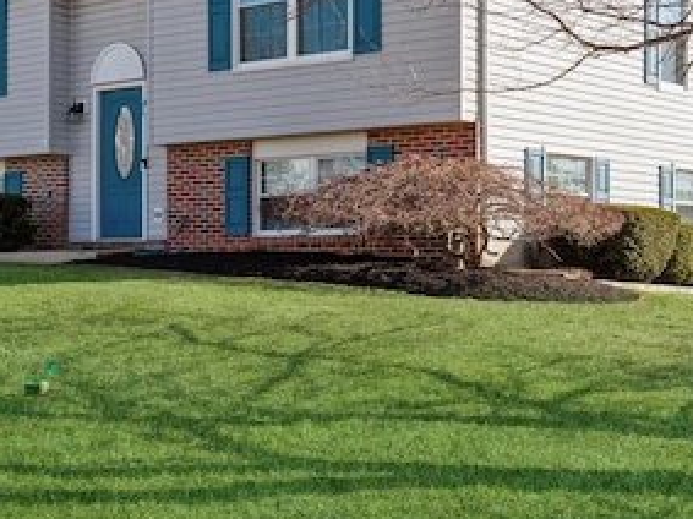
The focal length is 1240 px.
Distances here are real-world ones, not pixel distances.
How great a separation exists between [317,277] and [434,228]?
1471 mm

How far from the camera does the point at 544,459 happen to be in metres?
6.34

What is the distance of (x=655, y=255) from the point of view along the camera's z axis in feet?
51.2

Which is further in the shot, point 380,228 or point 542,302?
point 380,228

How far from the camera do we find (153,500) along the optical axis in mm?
5461

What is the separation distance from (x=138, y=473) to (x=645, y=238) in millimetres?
10619

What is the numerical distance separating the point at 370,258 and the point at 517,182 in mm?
1975

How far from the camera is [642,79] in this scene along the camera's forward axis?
713 inches

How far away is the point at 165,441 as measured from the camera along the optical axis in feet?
20.8

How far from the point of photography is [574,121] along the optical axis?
16444 millimetres

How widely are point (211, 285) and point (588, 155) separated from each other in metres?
6.60

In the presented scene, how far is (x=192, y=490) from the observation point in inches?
221

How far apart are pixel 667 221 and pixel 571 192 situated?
1.24 metres

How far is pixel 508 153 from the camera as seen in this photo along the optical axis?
15.0 meters

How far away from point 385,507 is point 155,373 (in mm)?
2722

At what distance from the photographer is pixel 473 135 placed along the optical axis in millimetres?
14551

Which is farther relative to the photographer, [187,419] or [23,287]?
[23,287]

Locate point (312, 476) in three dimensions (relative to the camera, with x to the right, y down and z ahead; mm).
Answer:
(-164, 1029, 5886)

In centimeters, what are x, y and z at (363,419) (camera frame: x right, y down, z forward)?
(9, 89, 691)

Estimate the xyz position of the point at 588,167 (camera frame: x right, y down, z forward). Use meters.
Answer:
(3.23, -1.23, 16.86)

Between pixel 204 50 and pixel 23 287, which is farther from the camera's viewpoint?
pixel 204 50

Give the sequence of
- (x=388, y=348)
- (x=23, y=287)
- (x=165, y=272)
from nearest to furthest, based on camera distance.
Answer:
(x=388, y=348)
(x=23, y=287)
(x=165, y=272)

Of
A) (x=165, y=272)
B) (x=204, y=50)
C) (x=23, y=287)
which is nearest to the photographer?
(x=23, y=287)
